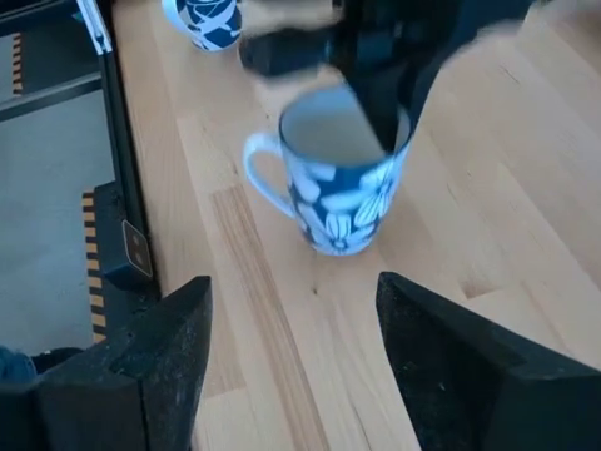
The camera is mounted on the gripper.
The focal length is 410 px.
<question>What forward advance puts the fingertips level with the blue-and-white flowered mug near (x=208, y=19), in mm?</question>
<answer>408 millimetres.</answer>
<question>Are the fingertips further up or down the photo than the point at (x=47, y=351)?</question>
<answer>Up.</answer>
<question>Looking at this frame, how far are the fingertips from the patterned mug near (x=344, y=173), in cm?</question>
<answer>14.2 centimetres.</answer>
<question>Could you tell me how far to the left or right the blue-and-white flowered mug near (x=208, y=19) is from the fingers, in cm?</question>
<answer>6.4 centimetres left.</answer>
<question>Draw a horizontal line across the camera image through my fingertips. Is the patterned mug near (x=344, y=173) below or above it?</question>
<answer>Above.</answer>
